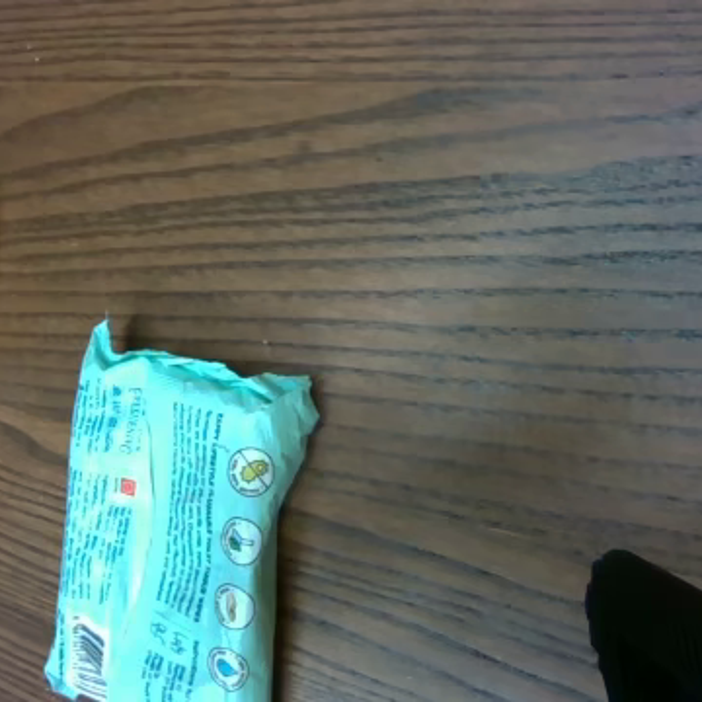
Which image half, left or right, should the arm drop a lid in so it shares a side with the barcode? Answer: left
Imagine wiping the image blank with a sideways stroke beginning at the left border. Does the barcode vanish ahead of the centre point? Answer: yes
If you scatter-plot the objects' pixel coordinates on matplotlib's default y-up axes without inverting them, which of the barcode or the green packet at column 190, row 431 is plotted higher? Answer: the barcode
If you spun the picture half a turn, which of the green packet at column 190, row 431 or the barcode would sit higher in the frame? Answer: the barcode
